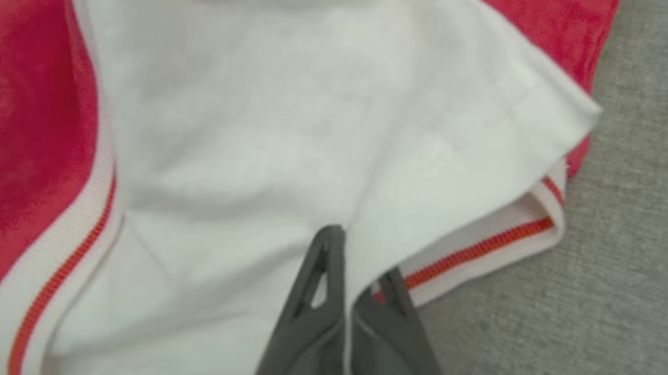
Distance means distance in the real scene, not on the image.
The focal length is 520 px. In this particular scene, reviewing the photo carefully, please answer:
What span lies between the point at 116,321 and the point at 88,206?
0.03 metres

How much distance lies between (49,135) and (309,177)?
0.06m

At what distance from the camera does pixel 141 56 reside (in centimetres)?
9.2

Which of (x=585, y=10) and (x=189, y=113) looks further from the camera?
(x=585, y=10)

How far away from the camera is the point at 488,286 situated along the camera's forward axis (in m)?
0.12

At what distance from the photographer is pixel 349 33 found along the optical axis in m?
0.10

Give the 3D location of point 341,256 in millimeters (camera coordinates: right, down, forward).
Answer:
(1, 11, 87)

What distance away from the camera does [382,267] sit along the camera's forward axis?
0.278ft

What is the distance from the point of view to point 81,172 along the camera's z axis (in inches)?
4.61

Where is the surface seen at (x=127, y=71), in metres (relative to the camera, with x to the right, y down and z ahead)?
(-0.038, -0.021, 0.092)

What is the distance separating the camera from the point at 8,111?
0.354ft

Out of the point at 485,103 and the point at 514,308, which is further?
the point at 514,308

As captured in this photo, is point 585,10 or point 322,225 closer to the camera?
point 322,225

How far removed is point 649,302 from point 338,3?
9.0 centimetres

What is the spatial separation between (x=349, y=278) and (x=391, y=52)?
45 mm

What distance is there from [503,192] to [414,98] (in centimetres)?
2.4

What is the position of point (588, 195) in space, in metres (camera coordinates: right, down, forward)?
(0.059, 0.002, 0.119)

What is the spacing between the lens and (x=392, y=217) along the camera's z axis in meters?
0.09

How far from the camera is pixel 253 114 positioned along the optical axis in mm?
103

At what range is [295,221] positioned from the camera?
0.10 meters

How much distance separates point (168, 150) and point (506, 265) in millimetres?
77
